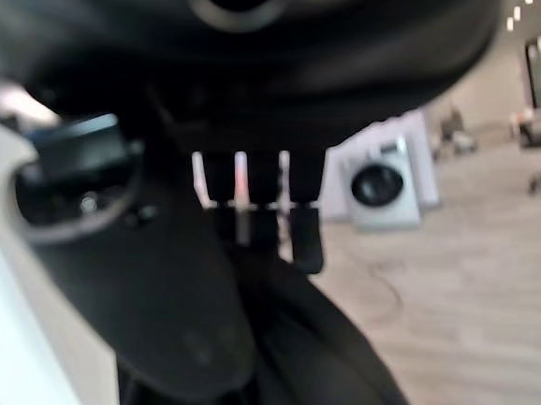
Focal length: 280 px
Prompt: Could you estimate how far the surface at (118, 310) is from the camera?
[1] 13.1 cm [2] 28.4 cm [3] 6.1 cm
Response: 3

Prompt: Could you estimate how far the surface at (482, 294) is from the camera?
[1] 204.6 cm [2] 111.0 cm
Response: 2

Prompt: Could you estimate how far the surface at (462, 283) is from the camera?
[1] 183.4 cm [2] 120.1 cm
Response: 2

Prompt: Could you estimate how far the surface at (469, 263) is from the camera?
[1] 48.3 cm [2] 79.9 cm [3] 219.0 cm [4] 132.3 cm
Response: 4

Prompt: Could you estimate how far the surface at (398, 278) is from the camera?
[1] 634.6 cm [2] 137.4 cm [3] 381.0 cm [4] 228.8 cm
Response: 2

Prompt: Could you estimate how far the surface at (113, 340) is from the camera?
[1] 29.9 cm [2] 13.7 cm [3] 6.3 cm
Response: 3

